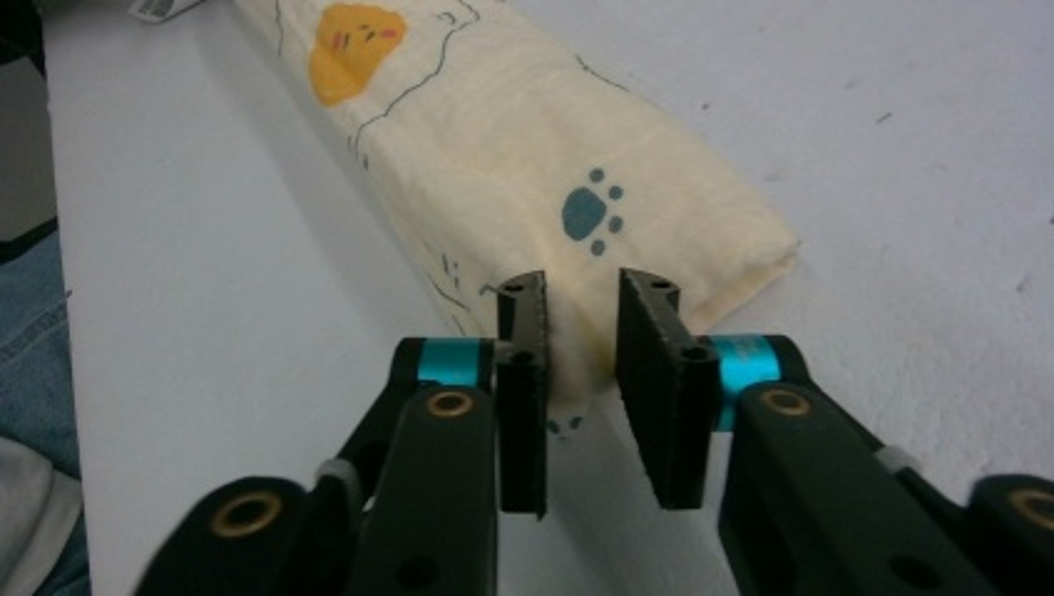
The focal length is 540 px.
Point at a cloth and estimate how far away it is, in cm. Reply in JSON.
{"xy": [535, 172], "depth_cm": 14.1}
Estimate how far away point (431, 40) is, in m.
0.176
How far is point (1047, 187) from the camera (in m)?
0.117
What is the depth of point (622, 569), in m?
0.100
